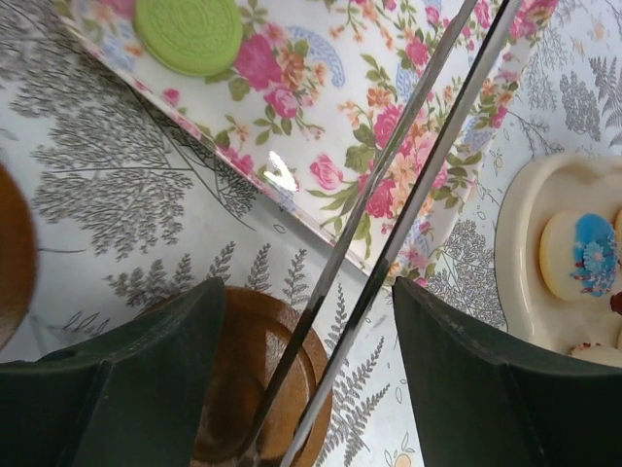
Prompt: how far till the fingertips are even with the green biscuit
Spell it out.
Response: nine centimetres

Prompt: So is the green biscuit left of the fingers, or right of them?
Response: left

